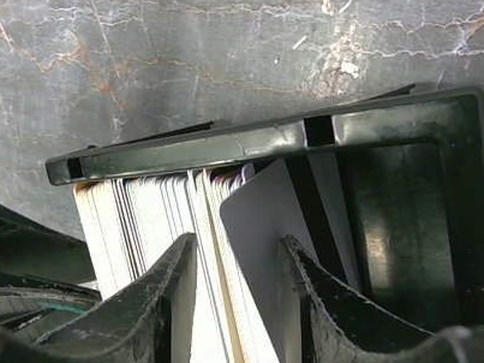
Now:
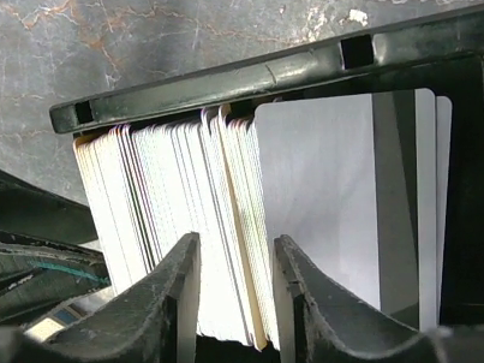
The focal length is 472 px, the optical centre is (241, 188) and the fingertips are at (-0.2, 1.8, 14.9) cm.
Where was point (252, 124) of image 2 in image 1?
[235, 182]
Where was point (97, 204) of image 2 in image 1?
[96, 251]
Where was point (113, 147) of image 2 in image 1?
[109, 197]
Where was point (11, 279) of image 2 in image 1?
[22, 318]
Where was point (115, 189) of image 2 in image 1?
[112, 237]
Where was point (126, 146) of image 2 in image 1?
[121, 197]
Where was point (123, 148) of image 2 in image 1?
[118, 199]
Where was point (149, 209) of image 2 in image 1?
[142, 258]
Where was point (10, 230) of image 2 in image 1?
[22, 272]
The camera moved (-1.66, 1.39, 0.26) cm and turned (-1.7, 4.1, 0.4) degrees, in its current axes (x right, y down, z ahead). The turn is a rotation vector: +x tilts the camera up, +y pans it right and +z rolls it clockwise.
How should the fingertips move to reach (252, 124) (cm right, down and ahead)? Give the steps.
In image 1: (235, 182)
Lens distortion: small
With the camera's turn undone = (235, 182) rotated by (1.7, -4.1, -0.4) degrees = (201, 168)
Parallax in x = 201 − 252 = -51 px
Pixels from centre = 201 − 241 = -40 px
Depth = (focal length × move right − pixels from centre × move ahead) ÷ parallax = (472 × (-1.66) − (-40) × 0.26) ÷ (-51) = (-783.52 − (-10.4)) ÷ (-51) = -773.12 ÷ (-51) = 15.2 cm
Right of the camera = (x − centre x) × depth ÷ focal length = (252 − 241) × 15.2 ÷ 472 = 0.4 cm
Down from the camera = (y − centre y) × depth ÷ focal length = (124 − 188) × 15.2 ÷ 472 = -2.1 cm
From the fingertips = (right, down, depth) − fingertips = (0.4, -2.1, 15.2) − (-0.2, 1.8, 14.9) = (0.6, -3.9, 0.3) cm
Would closing now pinch that exact spot? no
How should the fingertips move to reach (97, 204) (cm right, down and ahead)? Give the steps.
In image 1: (96, 251)
Lens distortion: small
With the camera's turn undone = (96, 251) rotated by (1.7, -4.1, -0.4) degrees = (59, 239)
Parallax in x = 59 − 97 = -38 px
Pixels from centre = 59 − 241 = -182 px
Depth = (focal length × move right − pixels from centre × move ahead) ÷ parallax = (472 × (-1.66) − (-182) × 0.26) ÷ (-38) = (-783.52 − (-47.32)) ÷ (-38) = -736.2 ÷ (-38) = 19.4 cm
Right of the camera = (x − centre x) × depth ÷ focal length = (97 − 241) × 19.4 ÷ 472 = -5.9 cm
Down from the camera = (y − centre y) × depth ÷ focal length = (204 − 188) × 19.4 ÷ 472 = 0.7 cm
From the fingertips = (right, down, depth) − fingertips = (-5.9, 0.7, 19.4) − (-0.2, 1.8, 14.9) = (-5.7, -1.1, 4.5) cm
Would closing now pinch that exact spot? no
